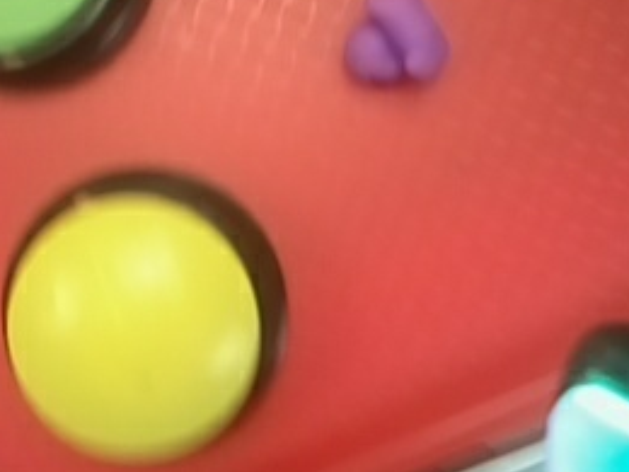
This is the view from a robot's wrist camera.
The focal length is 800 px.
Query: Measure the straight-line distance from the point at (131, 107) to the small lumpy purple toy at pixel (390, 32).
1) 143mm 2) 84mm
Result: 2
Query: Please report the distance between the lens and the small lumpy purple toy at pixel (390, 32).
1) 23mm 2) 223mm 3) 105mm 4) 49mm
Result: 2
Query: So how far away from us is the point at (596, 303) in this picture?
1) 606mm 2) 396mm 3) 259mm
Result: 3
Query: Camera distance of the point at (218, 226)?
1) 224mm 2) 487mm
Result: 1
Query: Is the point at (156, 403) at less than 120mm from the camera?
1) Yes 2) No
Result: 2
